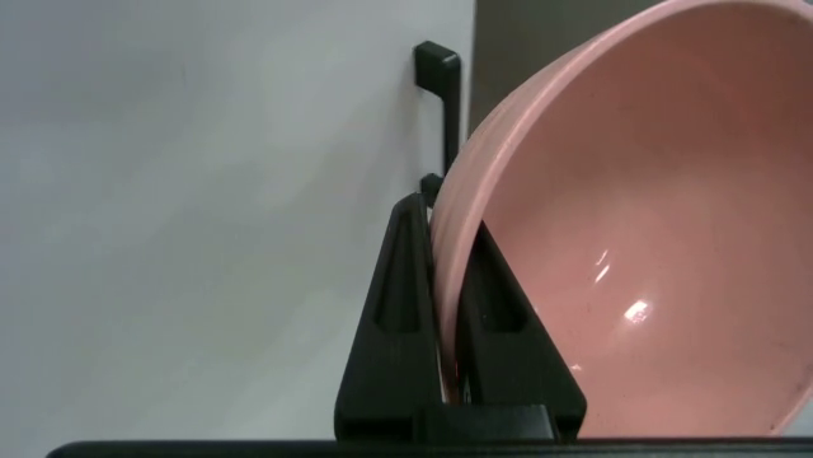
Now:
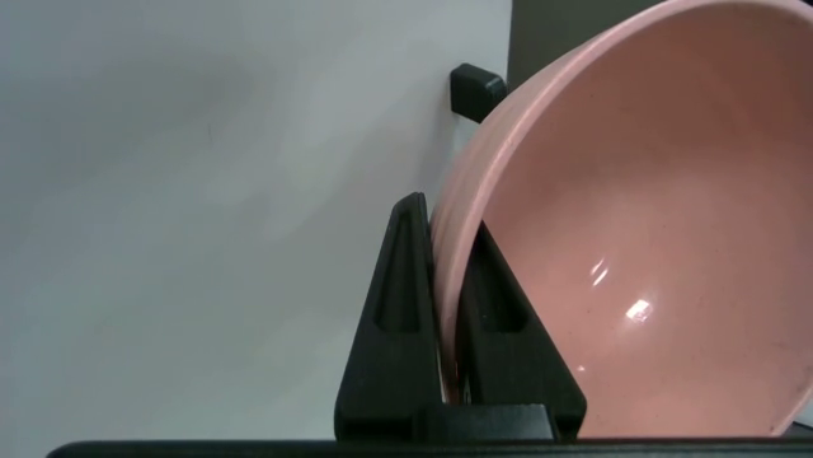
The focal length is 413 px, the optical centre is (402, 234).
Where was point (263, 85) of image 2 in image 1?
[233, 43]
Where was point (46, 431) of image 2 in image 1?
[34, 328]
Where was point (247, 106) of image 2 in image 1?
[218, 60]
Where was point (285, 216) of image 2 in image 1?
[253, 164]
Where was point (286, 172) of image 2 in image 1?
[254, 124]
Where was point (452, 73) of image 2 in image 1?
[416, 49]
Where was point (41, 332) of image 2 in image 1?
[33, 237]
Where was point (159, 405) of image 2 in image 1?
[134, 322]
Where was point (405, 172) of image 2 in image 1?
[370, 138]
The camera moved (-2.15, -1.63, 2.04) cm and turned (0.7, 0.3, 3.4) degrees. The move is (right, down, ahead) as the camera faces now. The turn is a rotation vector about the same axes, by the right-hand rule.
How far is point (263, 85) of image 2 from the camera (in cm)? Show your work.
Same point in image 1: (233, 43)
Lens distortion: small
With the camera's turn undone = (233, 43) rotated by (-0.7, -0.3, -3.4) degrees = (221, 59)
Parallax in x = 221 − 263 = -42 px
Pixels from centre = 221 − 402 = -181 px
Depth = (focal length × move right − pixels from centre × move ahead) ÷ parallax = (413 × (-2.15) − (-181) × 2.04) ÷ (-42) = (-887.95 − (-369.24)) ÷ (-42) = -518.71 ÷ (-42) = 12.4 cm
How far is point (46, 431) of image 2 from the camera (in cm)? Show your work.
Same point in image 1: (34, 328)
Lens distortion: small
With the camera's turn undone = (34, 328) rotated by (-0.7, -0.3, -3.4) degrees = (35, 356)
Parallax in y = 356 − 431 = -75 px
Pixels from centre = 356 − 234 = 122 px
Depth = (focal length × move down − pixels from centre × move ahead) ÷ parallax = (413 × (-1.63) − 122 × 2.04) ÷ (-75) = (-673.19 − 248.88) ÷ (-75) = -922.07 ÷ (-75) = 12.3 cm
